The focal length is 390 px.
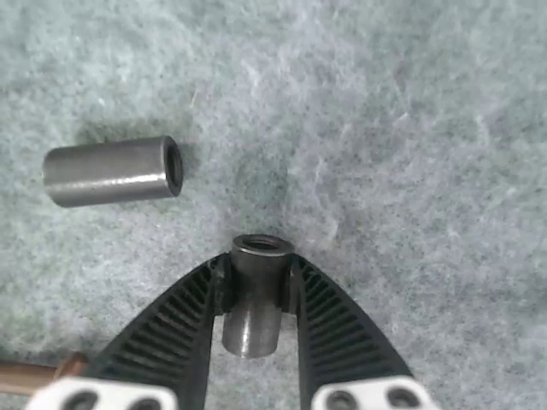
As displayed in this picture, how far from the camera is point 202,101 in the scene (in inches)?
4.49

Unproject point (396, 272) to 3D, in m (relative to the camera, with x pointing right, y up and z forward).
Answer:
(0.041, -0.023, 0.125)

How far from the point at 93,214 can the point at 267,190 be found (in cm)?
5.5

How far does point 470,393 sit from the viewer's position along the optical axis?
135mm

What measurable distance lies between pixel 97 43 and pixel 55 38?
1.2 cm

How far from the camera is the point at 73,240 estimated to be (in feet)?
0.411

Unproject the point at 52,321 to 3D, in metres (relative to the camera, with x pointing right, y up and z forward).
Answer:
(-0.074, -0.041, 0.133)

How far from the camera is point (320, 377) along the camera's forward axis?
79 millimetres

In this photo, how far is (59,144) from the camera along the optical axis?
11.8 cm

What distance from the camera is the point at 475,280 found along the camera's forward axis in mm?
125

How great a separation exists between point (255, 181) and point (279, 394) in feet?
0.251

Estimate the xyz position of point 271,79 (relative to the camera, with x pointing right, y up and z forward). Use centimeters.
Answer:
(0.0, 3.5, 11.2)

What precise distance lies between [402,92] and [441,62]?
13mm

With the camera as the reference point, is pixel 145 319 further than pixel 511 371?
No

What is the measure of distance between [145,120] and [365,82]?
0.065 metres

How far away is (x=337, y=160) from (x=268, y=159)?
0.021 meters

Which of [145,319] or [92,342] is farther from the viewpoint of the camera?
[92,342]

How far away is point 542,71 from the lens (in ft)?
0.364

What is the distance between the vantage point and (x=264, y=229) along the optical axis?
123 millimetres

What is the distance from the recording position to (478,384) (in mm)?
134
